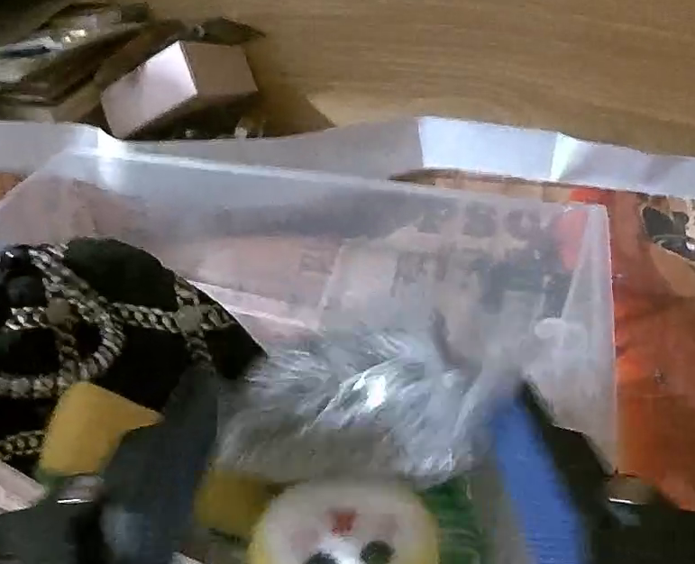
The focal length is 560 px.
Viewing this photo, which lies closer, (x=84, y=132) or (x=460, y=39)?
(x=84, y=132)

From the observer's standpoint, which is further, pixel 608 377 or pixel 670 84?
pixel 670 84

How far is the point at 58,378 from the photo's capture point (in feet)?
0.491

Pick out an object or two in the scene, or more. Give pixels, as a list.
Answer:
- clear plastic bin (591, 333)
- black-and-white braided cord (77, 314)

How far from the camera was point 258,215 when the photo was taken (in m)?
0.265

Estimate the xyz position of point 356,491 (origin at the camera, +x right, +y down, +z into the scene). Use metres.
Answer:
(0.002, 0.051, 0.129)

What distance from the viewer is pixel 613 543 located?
6.8cm

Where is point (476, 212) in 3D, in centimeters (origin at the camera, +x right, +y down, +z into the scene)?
(4.9, -2.6, 20.9)

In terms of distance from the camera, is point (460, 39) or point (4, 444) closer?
point (4, 444)

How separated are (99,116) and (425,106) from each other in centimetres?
20.5

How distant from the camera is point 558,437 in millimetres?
95

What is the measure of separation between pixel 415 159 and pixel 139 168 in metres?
0.165

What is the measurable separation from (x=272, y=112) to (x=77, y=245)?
0.217 meters

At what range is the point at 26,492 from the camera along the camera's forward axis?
0.379 ft

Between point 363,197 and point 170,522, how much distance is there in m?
0.162

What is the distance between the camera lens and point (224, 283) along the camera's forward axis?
28.2 centimetres

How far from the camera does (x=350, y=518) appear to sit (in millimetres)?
125

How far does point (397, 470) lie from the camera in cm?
13.4
